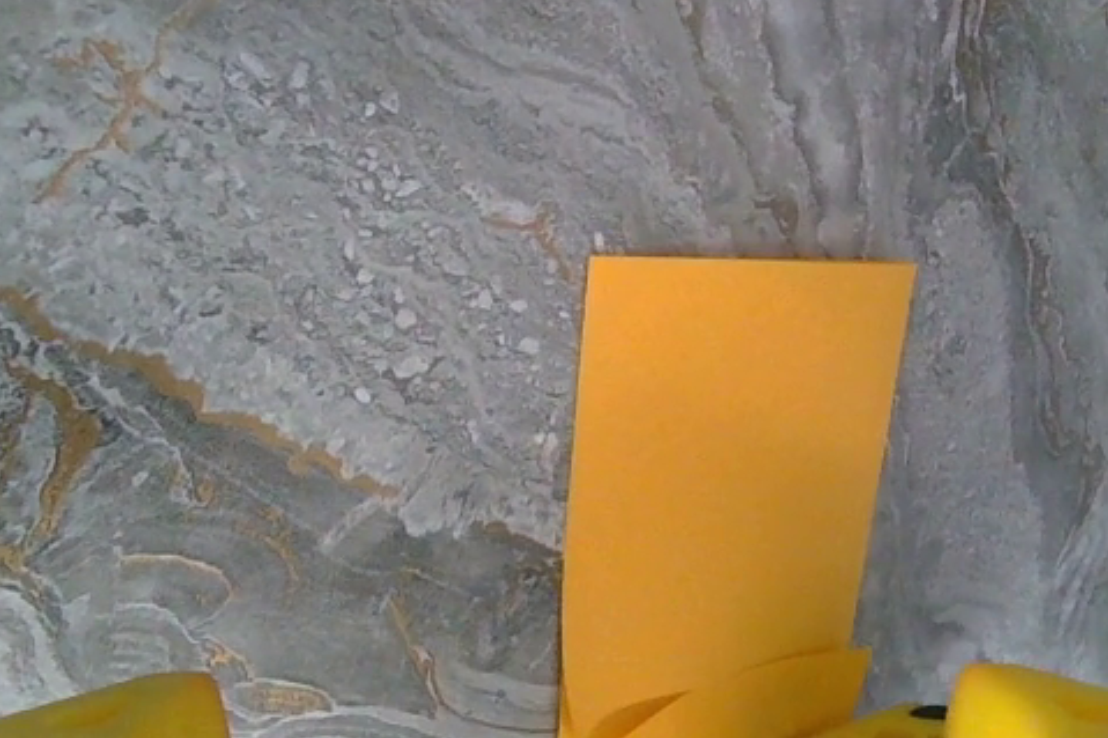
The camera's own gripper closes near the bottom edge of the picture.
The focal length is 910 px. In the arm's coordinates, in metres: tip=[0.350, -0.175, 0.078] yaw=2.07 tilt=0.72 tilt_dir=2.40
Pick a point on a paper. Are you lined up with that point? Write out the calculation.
Paper: pixel (734, 378)
Going straight down, the gripper lands at: (326, 536)
Gap right in the image: about 0.090 m
Gap up in the image: about 0.012 m
Image right, in the arm's axes = (cos(yaw), sin(yaw)) = (cos(2.07), sin(2.07)) = (-0.479, 0.878)
Image up, in the arm's axes = (-sin(yaw), cos(yaw)) = (-0.878, -0.479)
Move = gap right * image right + gap up * image up = 0.090 * (-0.479, 0.878) + 0.012 * (-0.878, -0.479) = (-0.054, 0.073) m
Target = tip + move = (0.350, -0.175) + (-0.054, 0.073) = (0.296, -0.102) m
Distance to move = sqrt((-0.054)^2 + 0.073^2) = 0.091 m
Lined up (within 0.02 m)? 0.091 >= 0.02, so no
